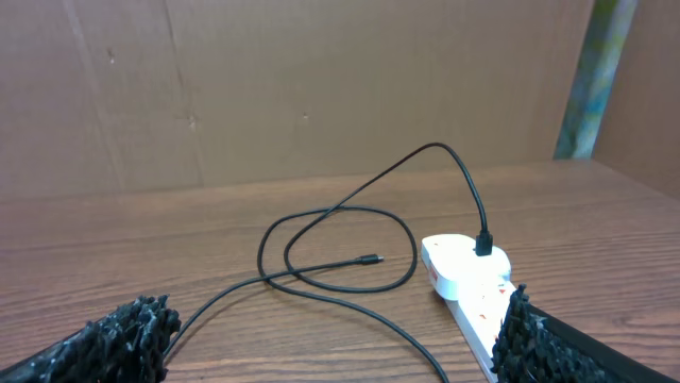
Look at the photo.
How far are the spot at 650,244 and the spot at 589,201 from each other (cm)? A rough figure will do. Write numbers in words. Eleven centimetres.
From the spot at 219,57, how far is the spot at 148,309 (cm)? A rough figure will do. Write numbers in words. Fifty-three centimetres.
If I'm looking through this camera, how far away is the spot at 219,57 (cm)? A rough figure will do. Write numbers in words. Fifty-four centimetres.
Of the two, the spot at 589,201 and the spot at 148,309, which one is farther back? The spot at 589,201.
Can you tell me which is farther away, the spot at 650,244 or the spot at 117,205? The spot at 117,205.
